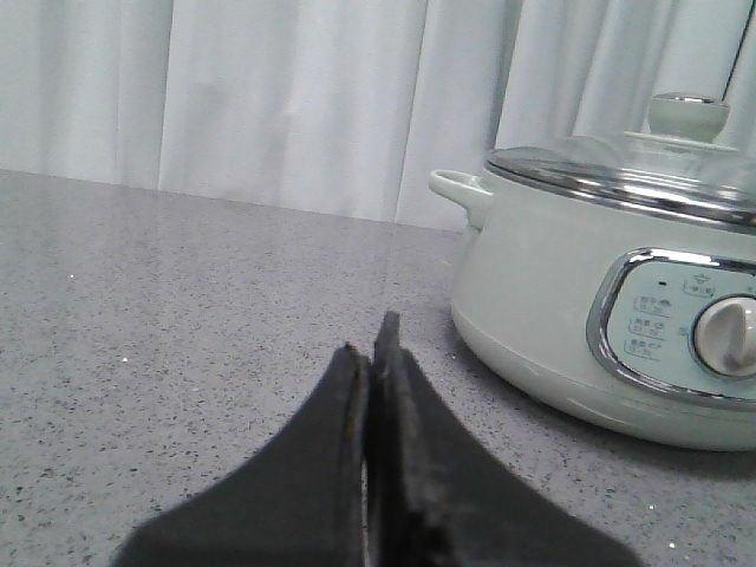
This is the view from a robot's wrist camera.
Prompt: To centre the pale knob in the next shot, should the wrist yaw right or left?
Response: Right.

Prompt: Suppose the photo fades out column by column, beginning on the left. Is the pale knob gone before the middle of the picture?
Response: No.

Prompt: Which direction, right or left, would you tug the pot at (x=567, y=295) to get it nearer the middle of the image?
Response: Left.

